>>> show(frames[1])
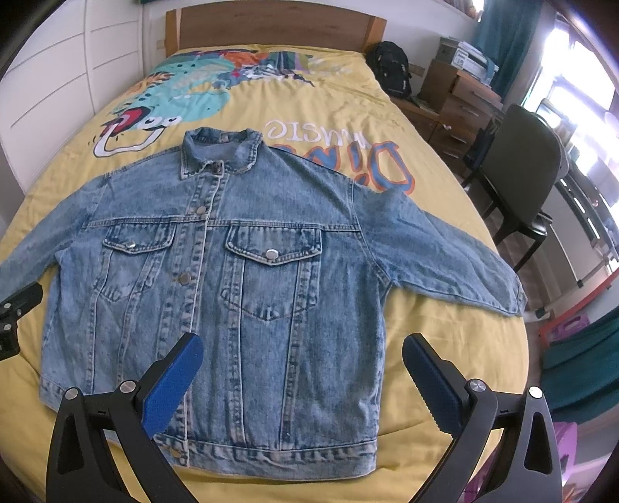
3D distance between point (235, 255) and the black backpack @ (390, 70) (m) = 1.627
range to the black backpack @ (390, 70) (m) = 1.102
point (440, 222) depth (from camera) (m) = 0.404
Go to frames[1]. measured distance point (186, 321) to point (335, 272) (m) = 0.195
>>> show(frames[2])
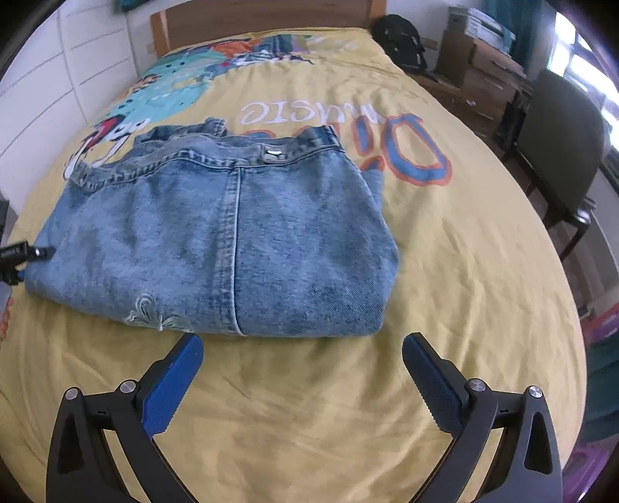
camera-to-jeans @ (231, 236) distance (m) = 0.183
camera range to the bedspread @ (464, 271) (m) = 0.197
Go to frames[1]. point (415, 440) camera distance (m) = 0.202
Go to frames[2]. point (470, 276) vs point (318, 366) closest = point (318, 366)
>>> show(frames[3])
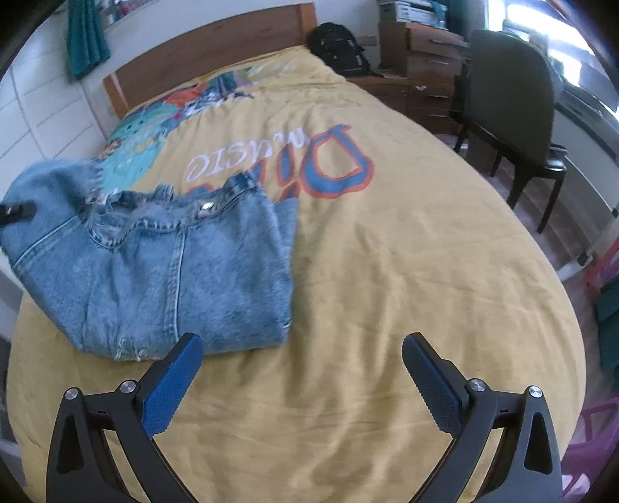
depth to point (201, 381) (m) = 0.195
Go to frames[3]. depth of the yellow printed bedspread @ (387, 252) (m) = 0.247
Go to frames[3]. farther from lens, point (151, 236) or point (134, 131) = point (134, 131)
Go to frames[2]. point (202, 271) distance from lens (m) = 0.165
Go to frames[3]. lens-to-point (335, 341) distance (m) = 0.203
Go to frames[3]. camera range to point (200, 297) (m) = 0.216
